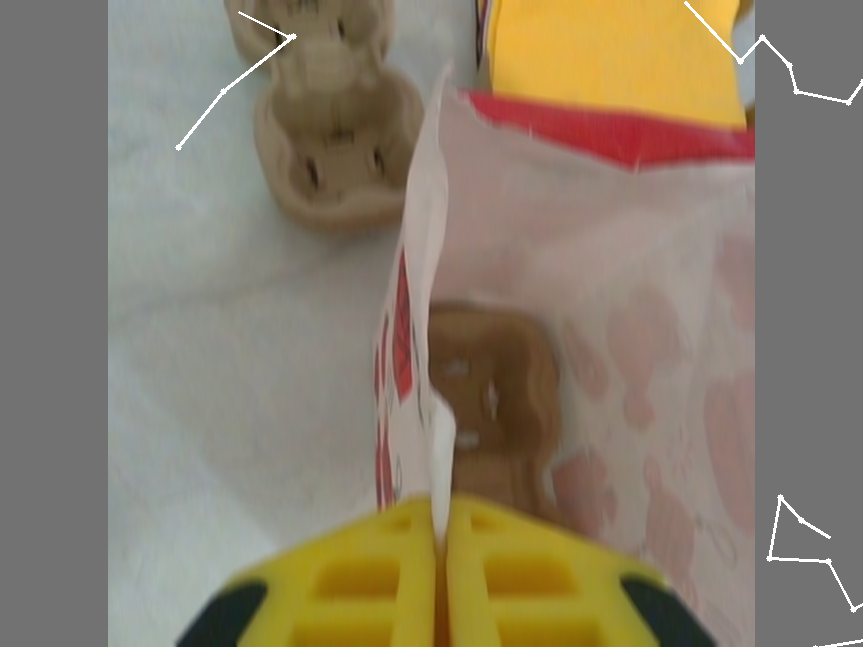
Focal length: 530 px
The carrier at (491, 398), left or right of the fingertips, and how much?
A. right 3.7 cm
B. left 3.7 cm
A
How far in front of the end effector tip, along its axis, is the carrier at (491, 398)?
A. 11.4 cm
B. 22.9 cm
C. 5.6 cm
B
